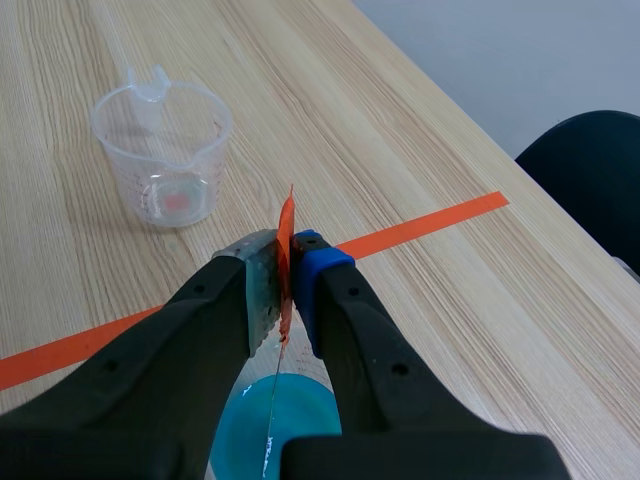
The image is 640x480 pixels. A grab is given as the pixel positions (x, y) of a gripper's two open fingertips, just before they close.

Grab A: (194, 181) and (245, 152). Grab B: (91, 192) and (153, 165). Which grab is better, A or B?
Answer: B

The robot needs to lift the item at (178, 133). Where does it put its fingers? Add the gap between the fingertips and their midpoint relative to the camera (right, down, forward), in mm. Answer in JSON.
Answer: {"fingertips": [[67, 149], [151, 144]], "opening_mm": 57, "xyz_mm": [-160, -68, 290]}

